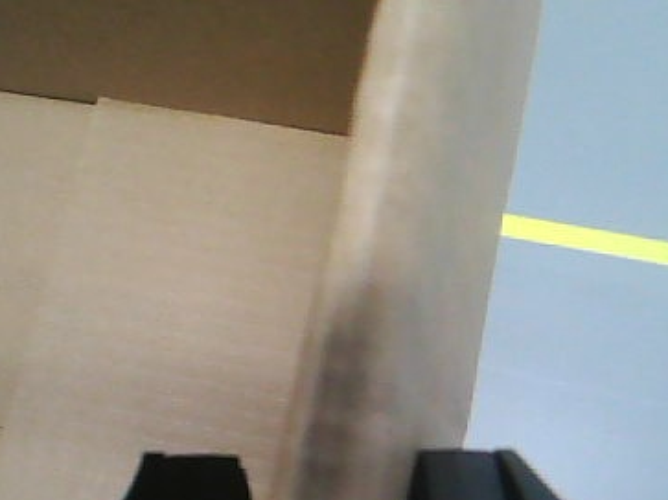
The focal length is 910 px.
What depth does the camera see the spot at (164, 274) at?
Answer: 32.5 cm
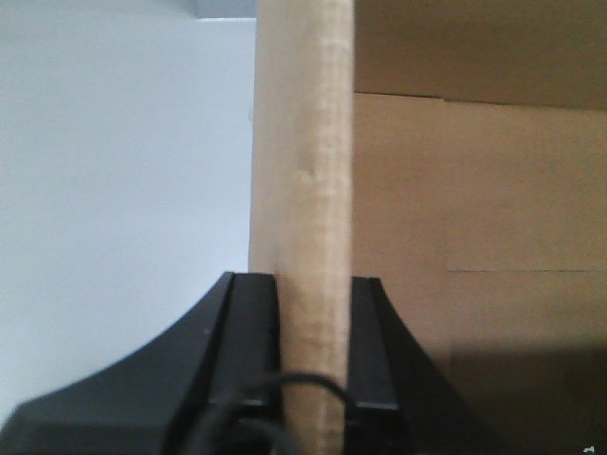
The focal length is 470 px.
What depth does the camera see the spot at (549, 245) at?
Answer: 35.9 cm
